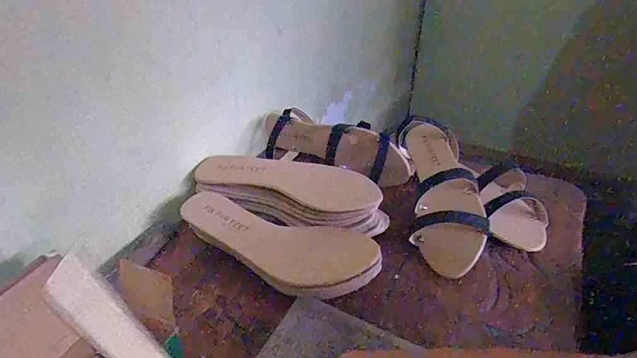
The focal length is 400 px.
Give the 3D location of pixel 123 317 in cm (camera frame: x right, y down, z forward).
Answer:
(-9.3, 6.6, 18.9)

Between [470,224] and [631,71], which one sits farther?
[470,224]

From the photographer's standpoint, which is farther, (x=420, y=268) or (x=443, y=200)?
(x=443, y=200)

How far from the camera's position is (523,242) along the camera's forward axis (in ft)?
1.46

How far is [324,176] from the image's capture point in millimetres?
462

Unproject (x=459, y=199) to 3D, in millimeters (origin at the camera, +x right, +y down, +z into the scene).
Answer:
(163, 24, 461)

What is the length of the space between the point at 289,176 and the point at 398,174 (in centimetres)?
14.1

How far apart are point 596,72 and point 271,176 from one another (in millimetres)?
342

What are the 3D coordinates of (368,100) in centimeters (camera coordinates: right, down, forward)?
(12.2, -19.3, 97.7)

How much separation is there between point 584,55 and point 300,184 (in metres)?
0.30

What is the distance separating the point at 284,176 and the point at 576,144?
354 millimetres

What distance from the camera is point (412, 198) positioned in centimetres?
47.8

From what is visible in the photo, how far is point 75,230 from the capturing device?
40.0cm

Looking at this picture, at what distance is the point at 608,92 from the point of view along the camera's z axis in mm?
388

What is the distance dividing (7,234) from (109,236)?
0.10 metres

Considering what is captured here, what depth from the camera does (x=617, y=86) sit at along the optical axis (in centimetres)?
37.3

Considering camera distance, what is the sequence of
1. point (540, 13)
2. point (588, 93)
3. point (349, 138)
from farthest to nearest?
point (349, 138) → point (588, 93) → point (540, 13)

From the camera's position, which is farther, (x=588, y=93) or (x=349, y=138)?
(x=349, y=138)

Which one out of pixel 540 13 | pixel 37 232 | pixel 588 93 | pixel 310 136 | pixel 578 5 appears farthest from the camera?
pixel 310 136

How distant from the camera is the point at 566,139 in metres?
0.48

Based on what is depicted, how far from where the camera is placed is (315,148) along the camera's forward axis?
0.57 meters

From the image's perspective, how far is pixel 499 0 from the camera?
33.4cm

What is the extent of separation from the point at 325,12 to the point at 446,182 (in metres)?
0.40
